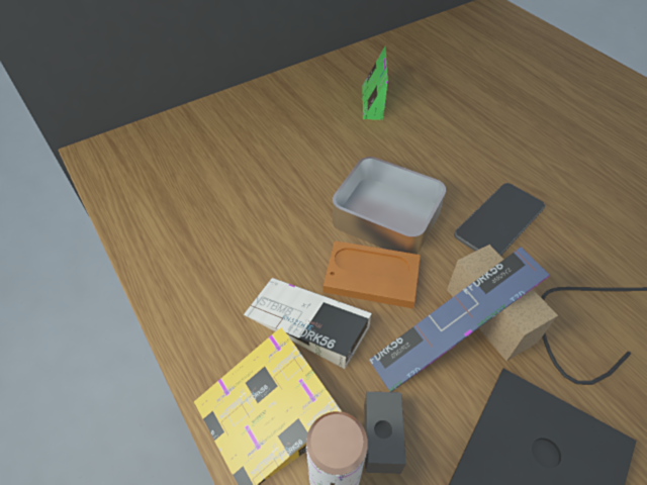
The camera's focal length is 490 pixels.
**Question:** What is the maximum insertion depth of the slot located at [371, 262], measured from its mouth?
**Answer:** 5 mm

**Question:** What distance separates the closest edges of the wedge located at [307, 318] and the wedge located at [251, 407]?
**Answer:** 12 mm

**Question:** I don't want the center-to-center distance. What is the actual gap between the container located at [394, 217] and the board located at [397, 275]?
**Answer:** 5 mm

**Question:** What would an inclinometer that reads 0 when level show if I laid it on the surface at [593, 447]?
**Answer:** 0°

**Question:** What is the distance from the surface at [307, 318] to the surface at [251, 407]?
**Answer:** 130 mm

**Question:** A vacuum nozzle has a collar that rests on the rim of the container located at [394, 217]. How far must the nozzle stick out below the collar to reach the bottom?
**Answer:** 43 mm

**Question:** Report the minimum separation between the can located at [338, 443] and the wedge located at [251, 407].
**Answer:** 13 mm

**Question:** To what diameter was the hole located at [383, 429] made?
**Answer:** 19 mm

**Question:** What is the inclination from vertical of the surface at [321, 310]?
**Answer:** 77°

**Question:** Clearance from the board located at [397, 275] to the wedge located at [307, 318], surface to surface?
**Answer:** 15 mm

